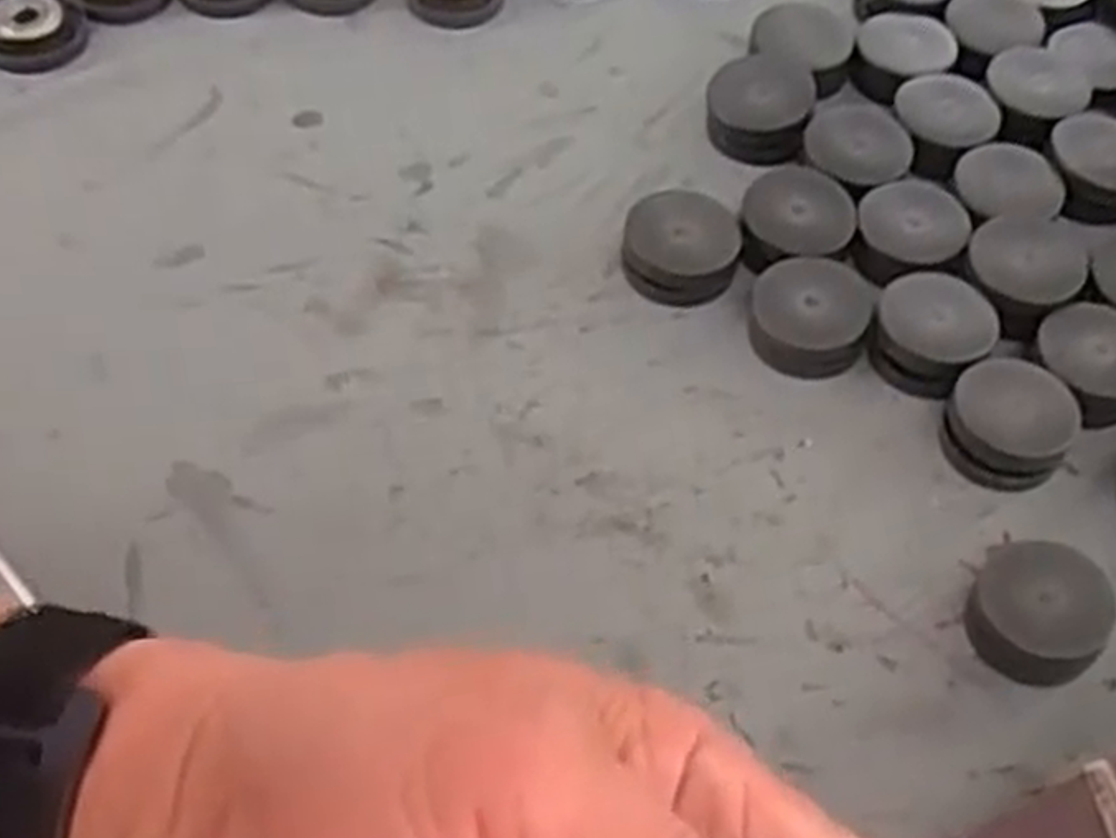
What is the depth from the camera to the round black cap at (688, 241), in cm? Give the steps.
Edges: (619, 249), (742, 249)
Real size parallel to the image plane: about 3.6 cm
Size in pixels = 742 - 619 = 123 px
Focal length: about 1300 px
Distance = focal length * real size / size in pixels = 1300 * 3.6 / 123 = 38.0 cm
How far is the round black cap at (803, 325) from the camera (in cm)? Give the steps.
Edges: (745, 314), (875, 314)
Real size parallel to the image plane: about 3.6 cm
Size in pixels = 875 - 745 = 130 px
Distance = focal length * real size / size in pixels = 1300 * 3.6 / 130 = 36.0 cm
